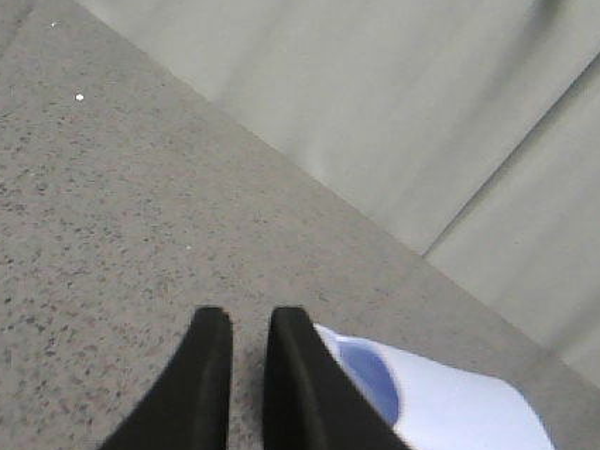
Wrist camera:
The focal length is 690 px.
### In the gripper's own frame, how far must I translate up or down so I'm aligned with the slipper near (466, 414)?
Down by 13 cm.

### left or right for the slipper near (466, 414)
Right.

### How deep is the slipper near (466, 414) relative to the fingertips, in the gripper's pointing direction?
14 cm.

